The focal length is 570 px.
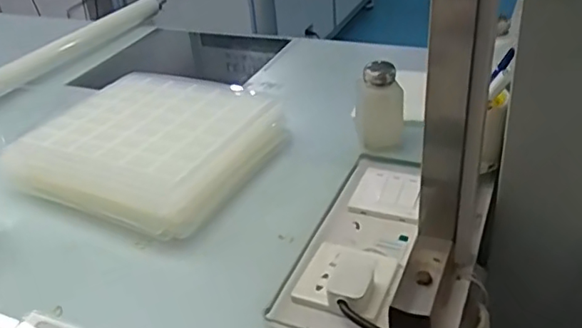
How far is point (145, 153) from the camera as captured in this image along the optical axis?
702 millimetres

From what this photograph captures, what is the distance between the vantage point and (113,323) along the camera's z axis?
641 millimetres

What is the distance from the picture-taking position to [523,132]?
632 millimetres

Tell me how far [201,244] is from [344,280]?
0.171 metres

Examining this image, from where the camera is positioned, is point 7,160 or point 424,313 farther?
point 7,160

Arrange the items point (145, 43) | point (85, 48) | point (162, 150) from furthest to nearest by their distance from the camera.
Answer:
1. point (145, 43)
2. point (85, 48)
3. point (162, 150)

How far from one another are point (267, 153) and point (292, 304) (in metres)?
0.253

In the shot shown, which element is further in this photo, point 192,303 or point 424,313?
point 192,303

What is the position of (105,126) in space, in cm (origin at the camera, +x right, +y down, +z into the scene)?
(-24.7, -5.0, 76.0)

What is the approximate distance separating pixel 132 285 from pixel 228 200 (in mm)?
145

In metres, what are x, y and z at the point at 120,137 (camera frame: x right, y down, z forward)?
(-0.221, -0.035, 0.742)

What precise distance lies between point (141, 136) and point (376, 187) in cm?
30.6

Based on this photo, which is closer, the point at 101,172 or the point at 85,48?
the point at 101,172

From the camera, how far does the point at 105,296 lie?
2.092 feet

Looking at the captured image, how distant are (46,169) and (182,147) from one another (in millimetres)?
182

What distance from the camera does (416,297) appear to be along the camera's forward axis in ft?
1.683

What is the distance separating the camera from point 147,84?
0.872 m

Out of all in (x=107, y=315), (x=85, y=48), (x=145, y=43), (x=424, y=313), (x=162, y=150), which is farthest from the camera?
(x=145, y=43)

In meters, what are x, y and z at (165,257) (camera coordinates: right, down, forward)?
(-0.139, 0.103, 0.635)

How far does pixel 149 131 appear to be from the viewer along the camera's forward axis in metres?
0.746

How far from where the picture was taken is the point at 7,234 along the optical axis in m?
0.685

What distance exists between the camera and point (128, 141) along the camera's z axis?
727 mm

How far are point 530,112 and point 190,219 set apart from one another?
387 mm
